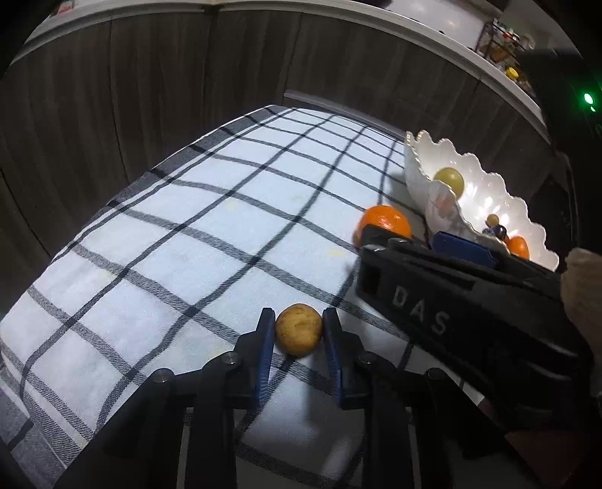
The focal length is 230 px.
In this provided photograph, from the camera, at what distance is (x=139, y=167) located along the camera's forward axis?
663 mm

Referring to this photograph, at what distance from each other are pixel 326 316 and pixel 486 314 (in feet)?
0.251

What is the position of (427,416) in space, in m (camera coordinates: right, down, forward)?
(0.038, 0.048, 0.049)

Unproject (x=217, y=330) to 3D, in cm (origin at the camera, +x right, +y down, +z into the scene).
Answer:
(-4.5, 4.1, 11.8)

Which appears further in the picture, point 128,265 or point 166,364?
point 128,265

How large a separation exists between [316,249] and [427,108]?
0.707 meters

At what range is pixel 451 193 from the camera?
14.6cm

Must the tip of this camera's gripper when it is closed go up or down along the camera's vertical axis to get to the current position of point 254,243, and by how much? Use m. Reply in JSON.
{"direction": "up", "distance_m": 0.044}

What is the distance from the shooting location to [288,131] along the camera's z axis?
0.937 feet

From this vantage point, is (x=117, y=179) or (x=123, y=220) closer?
(x=123, y=220)

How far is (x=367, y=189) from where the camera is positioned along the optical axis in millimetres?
239

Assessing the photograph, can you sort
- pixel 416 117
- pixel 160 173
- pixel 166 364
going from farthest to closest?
pixel 416 117, pixel 160 173, pixel 166 364

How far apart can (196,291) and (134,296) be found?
1.64 inches

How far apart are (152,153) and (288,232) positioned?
2.755 feet

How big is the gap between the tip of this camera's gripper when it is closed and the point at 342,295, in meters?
0.038

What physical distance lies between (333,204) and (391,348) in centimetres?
13.4

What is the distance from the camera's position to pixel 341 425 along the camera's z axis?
0.323ft

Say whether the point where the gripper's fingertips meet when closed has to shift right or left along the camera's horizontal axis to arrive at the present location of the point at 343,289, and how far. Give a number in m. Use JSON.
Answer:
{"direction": "right", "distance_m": 0.031}

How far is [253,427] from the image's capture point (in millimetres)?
90

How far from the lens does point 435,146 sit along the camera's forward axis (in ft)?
0.894

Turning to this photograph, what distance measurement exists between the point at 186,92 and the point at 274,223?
0.882 metres

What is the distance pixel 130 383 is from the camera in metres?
0.085

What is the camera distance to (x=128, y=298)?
0.370ft

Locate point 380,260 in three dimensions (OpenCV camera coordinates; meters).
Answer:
(0.028, 0.001, 0.077)

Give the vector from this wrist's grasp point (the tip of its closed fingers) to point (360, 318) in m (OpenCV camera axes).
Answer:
(0.041, 0.005, 0.013)

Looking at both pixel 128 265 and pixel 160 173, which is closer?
pixel 128 265

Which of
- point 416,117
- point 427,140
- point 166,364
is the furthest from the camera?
point 416,117
